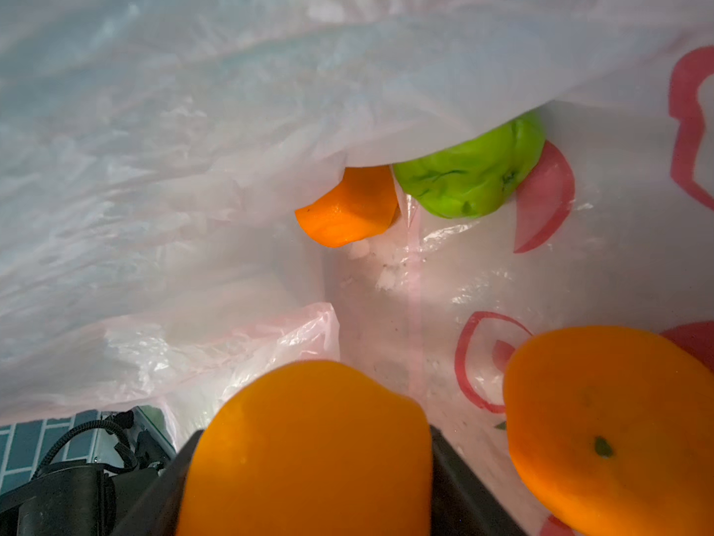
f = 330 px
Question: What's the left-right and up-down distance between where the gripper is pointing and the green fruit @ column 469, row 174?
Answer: 0.084 metres to the right, 0.044 metres up

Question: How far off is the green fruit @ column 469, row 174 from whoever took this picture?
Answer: About 0.171 metres

